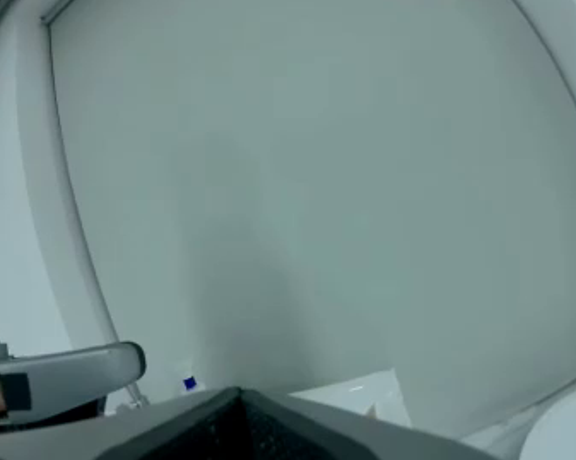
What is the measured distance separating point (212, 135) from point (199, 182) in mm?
119

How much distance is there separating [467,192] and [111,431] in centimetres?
66.2

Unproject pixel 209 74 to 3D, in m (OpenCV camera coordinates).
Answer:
(-0.194, -0.412, 0.616)

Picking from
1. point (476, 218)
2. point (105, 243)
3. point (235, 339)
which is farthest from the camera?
point (105, 243)

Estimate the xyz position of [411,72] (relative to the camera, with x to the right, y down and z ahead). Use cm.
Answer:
(28.6, -36.5, 54.2)

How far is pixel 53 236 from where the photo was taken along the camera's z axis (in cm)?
58.8

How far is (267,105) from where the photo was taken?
59.2 cm

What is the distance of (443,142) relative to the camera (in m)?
0.530

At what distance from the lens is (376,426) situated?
0.222ft

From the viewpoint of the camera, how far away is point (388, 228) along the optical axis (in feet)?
1.791

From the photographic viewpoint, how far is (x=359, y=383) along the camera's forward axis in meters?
0.389

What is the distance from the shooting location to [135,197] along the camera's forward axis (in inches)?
25.38

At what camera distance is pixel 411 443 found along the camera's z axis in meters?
0.057

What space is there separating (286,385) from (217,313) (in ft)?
0.824

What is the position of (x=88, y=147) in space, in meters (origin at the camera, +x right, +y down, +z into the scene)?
(-0.628, -0.285, 0.681)

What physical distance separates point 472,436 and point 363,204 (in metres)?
0.660

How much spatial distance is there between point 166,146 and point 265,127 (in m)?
0.269

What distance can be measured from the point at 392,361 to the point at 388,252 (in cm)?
25.4

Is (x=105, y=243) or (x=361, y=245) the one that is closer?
(x=361, y=245)

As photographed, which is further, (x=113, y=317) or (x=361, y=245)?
(x=113, y=317)

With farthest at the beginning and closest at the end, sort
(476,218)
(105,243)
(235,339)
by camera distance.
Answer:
1. (105,243)
2. (235,339)
3. (476,218)

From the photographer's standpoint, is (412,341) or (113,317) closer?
(412,341)

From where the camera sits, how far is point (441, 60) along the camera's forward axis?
1.740 feet
